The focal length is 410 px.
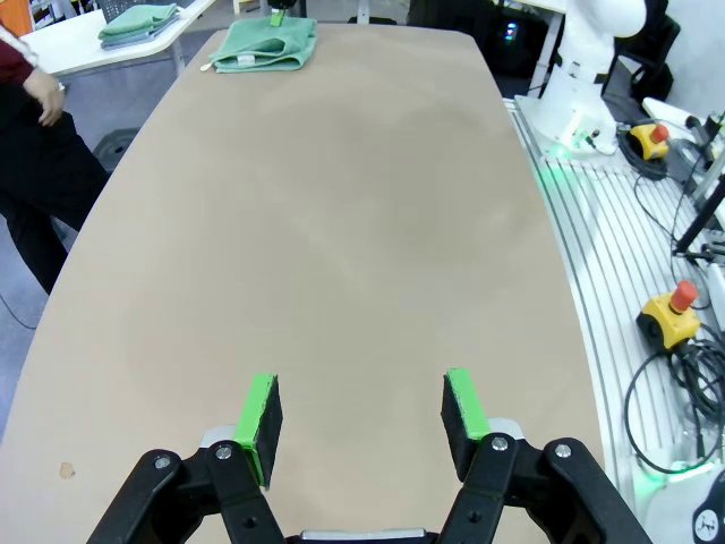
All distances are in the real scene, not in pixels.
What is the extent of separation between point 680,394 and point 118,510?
0.69 metres

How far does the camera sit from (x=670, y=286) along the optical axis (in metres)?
0.60

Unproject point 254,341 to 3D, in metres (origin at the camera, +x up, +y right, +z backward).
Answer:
(-0.058, -0.100, -0.372)

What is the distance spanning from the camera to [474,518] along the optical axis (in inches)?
3.03

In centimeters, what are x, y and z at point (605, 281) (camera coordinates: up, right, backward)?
(-0.4, 40.4, -60.0)

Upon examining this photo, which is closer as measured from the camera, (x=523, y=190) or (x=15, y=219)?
(x=523, y=190)

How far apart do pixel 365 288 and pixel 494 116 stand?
0.39 meters

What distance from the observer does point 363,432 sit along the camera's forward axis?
0.33 meters

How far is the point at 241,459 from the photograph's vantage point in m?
0.10

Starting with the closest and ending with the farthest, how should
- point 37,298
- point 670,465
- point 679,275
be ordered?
point 670,465 < point 679,275 < point 37,298

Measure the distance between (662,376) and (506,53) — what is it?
8.332ft

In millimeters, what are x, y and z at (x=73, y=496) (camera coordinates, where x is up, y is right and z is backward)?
(-198, -263, -270)

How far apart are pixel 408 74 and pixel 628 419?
662 millimetres

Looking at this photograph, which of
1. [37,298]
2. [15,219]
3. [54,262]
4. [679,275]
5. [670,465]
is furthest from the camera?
[37,298]

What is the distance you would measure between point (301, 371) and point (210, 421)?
0.307ft

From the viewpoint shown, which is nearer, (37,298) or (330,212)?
(330,212)

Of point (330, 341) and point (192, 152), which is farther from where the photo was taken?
point (192, 152)

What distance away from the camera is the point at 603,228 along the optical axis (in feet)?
2.19

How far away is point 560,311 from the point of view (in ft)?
1.31

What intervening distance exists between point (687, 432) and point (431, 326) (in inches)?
18.11

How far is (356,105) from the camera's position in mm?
600

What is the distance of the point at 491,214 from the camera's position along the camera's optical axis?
47.4 cm

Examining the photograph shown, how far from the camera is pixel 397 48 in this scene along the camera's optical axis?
739 millimetres
